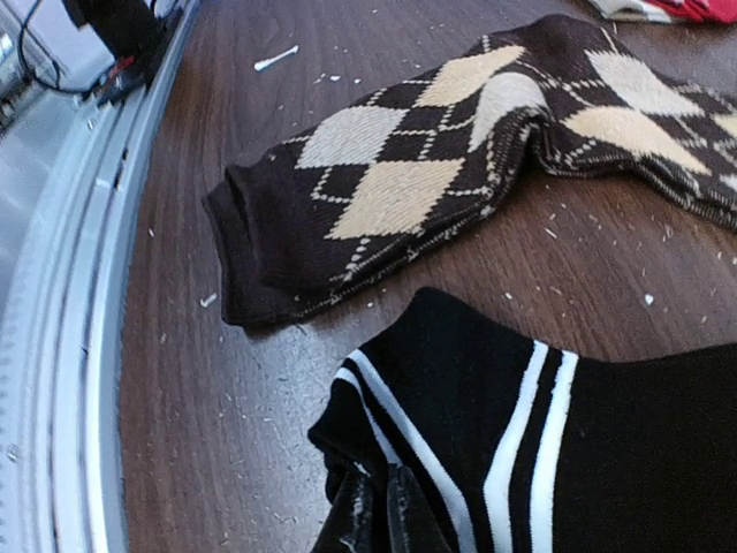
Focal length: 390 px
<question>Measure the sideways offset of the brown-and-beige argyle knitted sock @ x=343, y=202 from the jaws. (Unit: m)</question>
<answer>My estimate is 0.012 m to the left.</answer>
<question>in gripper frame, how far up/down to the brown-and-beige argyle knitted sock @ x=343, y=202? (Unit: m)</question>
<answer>Shift 0.056 m up.</answer>
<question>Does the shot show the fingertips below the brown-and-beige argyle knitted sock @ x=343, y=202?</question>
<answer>Yes.</answer>
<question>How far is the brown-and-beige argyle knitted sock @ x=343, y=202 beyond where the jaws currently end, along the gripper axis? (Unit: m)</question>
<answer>Something like 0.072 m.</answer>
